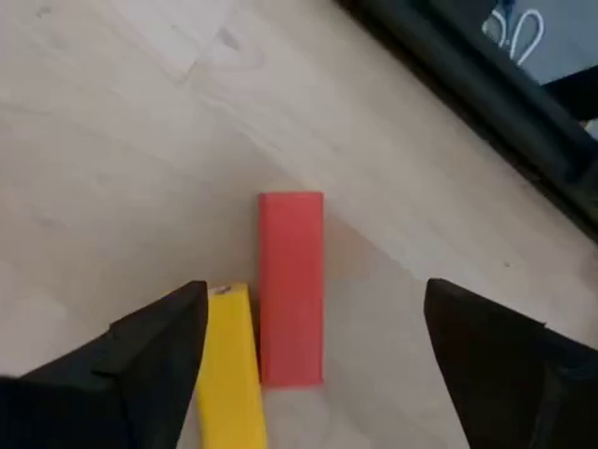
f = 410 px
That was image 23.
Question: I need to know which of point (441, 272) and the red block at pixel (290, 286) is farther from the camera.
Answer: point (441, 272)

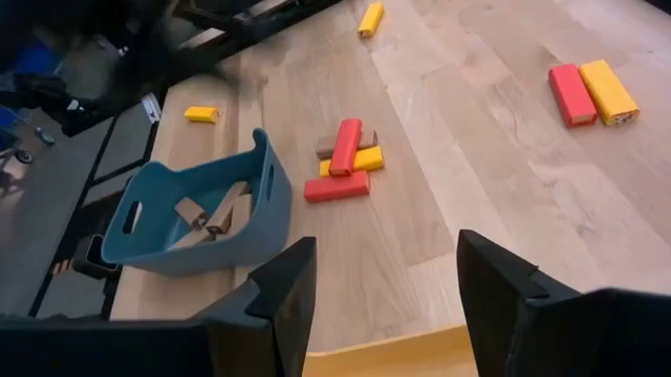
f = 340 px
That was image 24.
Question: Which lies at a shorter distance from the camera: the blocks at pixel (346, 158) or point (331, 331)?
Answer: point (331, 331)

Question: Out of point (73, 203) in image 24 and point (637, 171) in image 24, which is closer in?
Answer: point (637, 171) in image 24

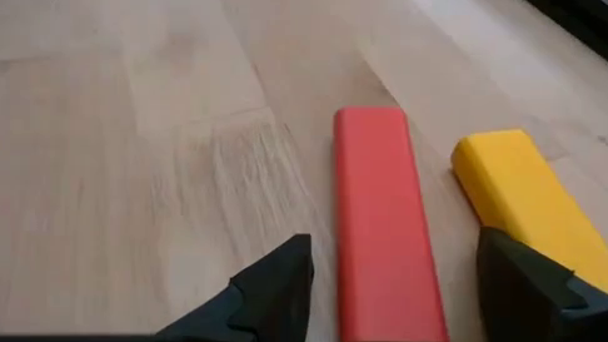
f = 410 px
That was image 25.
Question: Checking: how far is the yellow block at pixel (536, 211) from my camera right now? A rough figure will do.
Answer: 10cm

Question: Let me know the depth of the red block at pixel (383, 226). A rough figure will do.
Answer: 10cm

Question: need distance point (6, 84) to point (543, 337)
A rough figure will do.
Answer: 17cm

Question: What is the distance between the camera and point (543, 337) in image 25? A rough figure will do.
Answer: 6cm

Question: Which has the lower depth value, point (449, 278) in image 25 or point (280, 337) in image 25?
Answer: point (280, 337) in image 25

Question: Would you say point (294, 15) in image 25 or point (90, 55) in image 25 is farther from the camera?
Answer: point (294, 15) in image 25

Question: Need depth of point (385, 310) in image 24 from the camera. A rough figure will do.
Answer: 30cm

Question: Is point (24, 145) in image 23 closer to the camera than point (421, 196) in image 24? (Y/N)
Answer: Y

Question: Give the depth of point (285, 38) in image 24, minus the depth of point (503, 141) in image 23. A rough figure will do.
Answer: 48cm

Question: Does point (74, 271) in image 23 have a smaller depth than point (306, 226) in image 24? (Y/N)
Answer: Y

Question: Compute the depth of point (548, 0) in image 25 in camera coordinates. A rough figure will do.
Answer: 20cm

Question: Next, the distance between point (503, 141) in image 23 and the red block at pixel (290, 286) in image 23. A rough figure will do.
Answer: 10cm

